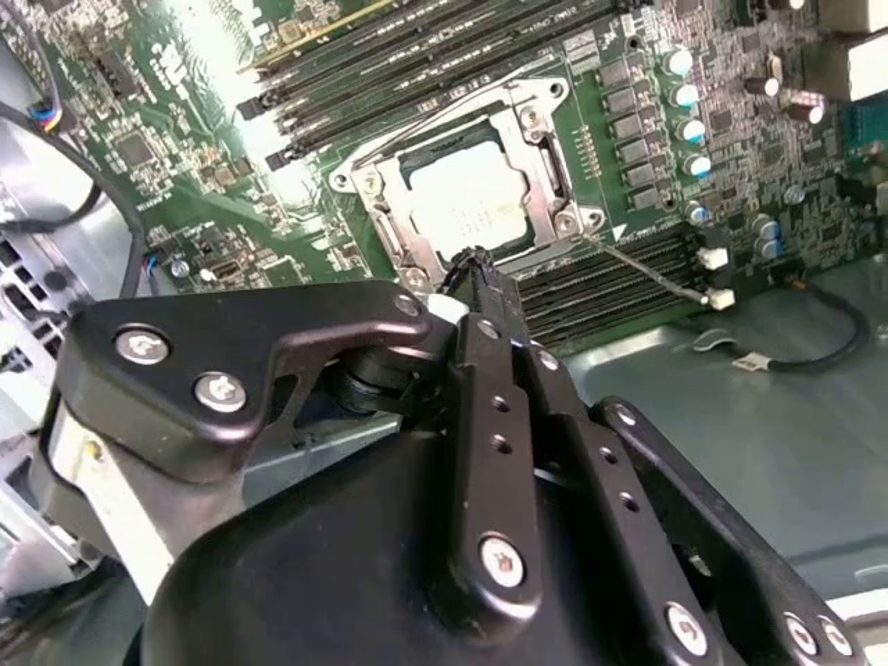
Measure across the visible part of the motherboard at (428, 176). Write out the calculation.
Actual size ≈ 31.5 cm
Edge pixels: (108, 176), (878, 176)
Size in pixels = 878 - 108 = 770 px
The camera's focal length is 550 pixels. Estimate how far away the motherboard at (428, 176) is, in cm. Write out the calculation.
Depth = focal length · actual size / size in pixels = 550 · 31.5 / 770 = 22.5 cm
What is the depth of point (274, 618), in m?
0.054
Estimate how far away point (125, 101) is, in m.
0.219
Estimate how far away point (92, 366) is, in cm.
6.8
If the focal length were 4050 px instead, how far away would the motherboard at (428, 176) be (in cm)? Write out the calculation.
Depth = focal length · actual size / size in pixels = 4050 · 31.5 / 770 = 165.7 cm
